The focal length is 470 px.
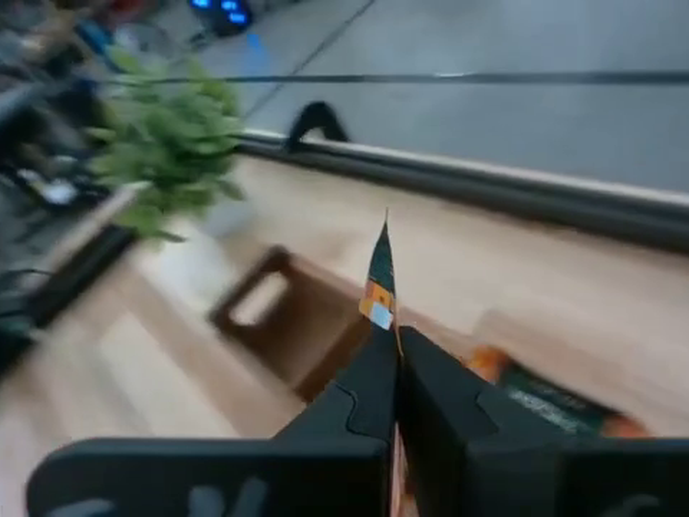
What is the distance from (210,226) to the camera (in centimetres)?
46.9

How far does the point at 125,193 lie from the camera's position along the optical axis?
665 mm

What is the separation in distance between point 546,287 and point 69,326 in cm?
48.0

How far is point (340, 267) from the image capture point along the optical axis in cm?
37.1

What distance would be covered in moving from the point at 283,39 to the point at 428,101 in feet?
7.156

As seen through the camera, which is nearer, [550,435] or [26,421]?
[550,435]

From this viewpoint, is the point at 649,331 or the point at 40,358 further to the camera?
the point at 40,358

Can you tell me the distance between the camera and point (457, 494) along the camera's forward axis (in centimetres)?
6.3

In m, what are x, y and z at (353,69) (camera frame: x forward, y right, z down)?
(2.793, 0.057, -1.128)

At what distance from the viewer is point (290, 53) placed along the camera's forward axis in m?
3.497

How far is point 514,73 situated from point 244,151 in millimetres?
1763

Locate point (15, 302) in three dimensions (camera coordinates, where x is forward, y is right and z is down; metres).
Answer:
(0.544, -0.384, 0.051)

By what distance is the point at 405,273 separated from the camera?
1.100 feet

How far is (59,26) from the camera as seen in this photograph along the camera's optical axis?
3.807 metres

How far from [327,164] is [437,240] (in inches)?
6.73

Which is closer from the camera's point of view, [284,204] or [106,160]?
[106,160]

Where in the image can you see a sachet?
(381, 299)

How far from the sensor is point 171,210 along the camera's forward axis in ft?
1.342
